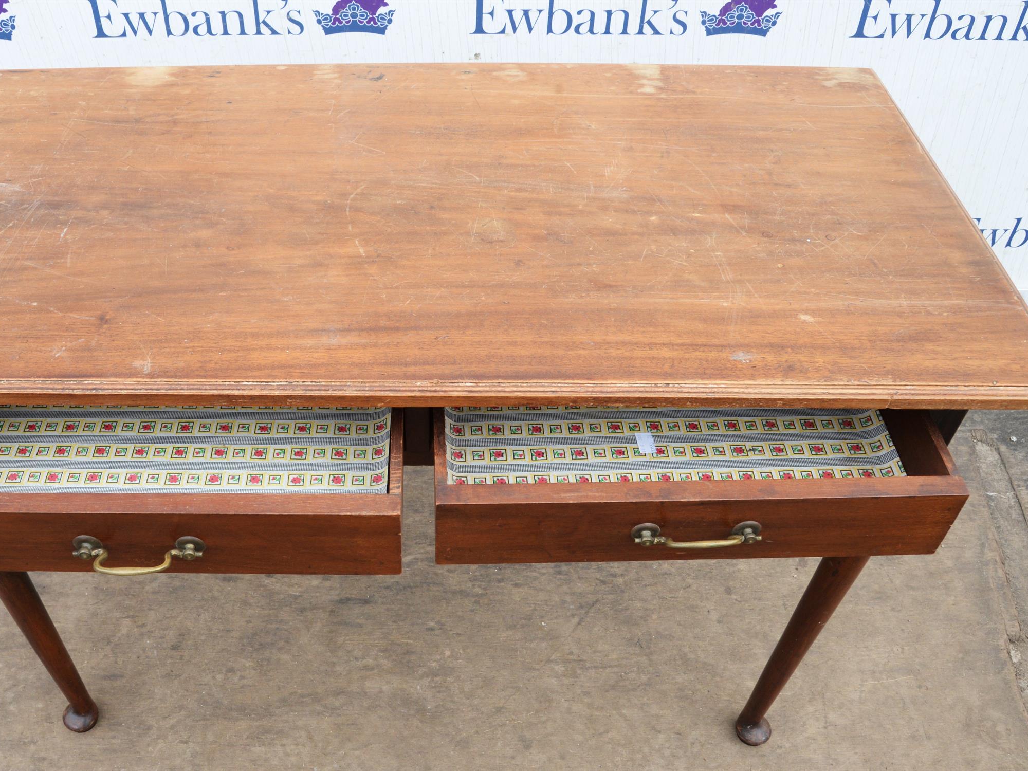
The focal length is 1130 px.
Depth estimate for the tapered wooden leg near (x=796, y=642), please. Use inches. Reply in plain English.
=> The tapered wooden leg near (x=796, y=642) is at a depth of 51.4 in.
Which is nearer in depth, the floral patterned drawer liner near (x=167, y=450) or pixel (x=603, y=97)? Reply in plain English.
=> For the floral patterned drawer liner near (x=167, y=450) versus pixel (x=603, y=97), closer to the camera is the floral patterned drawer liner near (x=167, y=450).
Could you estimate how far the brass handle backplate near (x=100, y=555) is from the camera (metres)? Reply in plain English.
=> Measured from the camera, the brass handle backplate near (x=100, y=555) is 1.094 m away.
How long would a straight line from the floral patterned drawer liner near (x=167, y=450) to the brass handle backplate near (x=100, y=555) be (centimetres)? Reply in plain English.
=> The 3D distance between the floral patterned drawer liner near (x=167, y=450) and the brass handle backplate near (x=100, y=555) comes to 16.0 cm.
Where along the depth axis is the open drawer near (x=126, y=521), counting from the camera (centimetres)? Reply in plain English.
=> The open drawer near (x=126, y=521) appears at a camera distance of 106.6 cm.
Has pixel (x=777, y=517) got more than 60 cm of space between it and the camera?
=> yes
